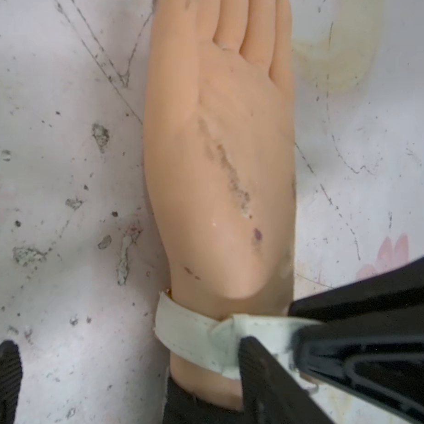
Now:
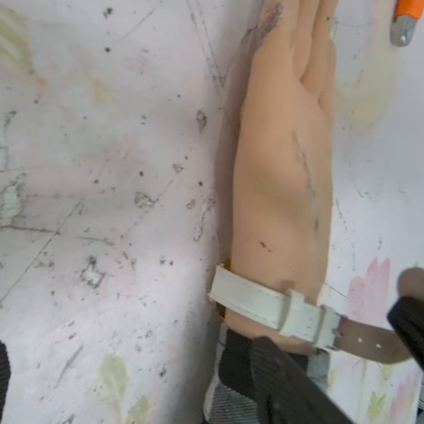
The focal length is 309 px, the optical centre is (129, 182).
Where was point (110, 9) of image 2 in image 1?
out of view
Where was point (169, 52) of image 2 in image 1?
[30, 60]
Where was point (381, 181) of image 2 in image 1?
[380, 148]
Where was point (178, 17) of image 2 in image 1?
[37, 13]
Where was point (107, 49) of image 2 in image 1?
out of view
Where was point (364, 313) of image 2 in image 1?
hidden
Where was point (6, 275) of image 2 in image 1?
out of view
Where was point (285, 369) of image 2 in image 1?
on the gripper
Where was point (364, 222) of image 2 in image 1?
[364, 201]
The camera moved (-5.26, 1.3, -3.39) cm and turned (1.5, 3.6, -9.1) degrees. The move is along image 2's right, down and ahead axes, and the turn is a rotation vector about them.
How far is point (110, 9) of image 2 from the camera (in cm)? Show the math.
Same point in image 1: out of view, so can't triangulate
Estimated depth ≈ 12.2 cm
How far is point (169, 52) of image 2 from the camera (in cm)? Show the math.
Same point in image 1: (30, 60)
Lens distortion: small, but non-square pixels can throw off triangulation
Estimated depth ≈ 14.0 cm
